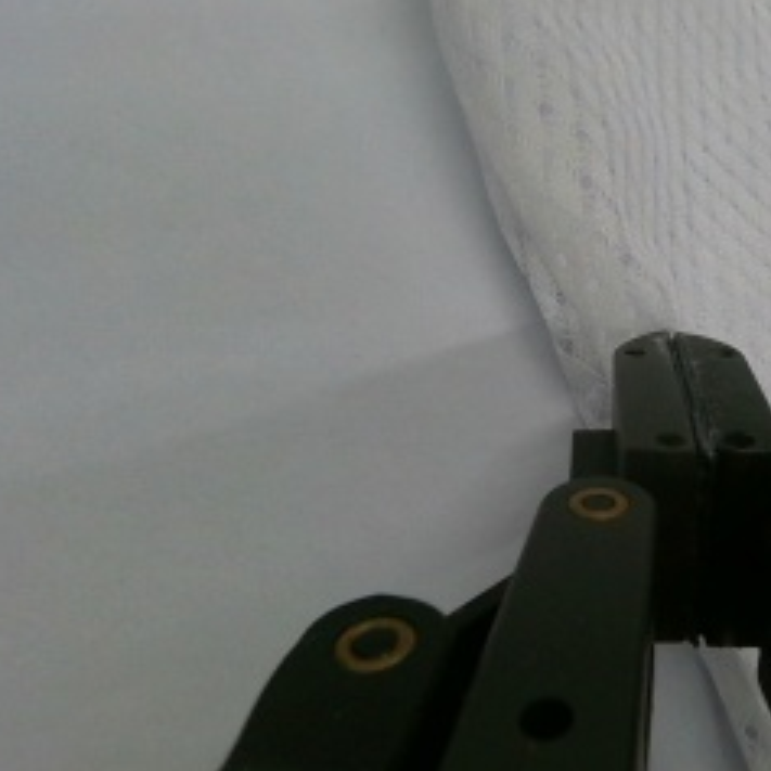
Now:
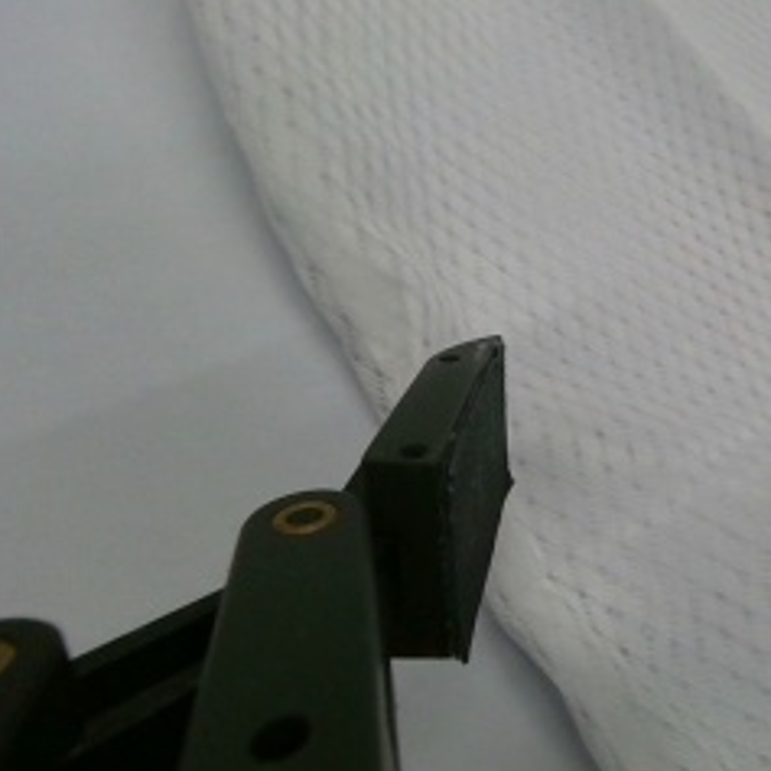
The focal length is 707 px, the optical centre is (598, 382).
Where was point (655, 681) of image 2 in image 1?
out of view
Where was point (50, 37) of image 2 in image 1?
out of view
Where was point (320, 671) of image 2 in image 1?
on the gripper
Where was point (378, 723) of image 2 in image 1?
on the gripper
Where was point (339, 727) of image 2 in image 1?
on the gripper
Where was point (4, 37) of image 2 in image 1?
out of view
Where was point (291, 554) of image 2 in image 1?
on the gripper
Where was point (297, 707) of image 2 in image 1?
on the gripper
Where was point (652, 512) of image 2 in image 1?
out of view
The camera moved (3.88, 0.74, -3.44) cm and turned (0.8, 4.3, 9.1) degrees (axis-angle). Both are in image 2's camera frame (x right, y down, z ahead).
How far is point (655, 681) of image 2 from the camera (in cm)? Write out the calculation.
Match in image 1: out of view, so can't triangulate
Depth ≈ 14.3 cm
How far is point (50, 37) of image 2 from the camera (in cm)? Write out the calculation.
Match in image 1: out of view, so can't triangulate
Depth ≈ 16.3 cm
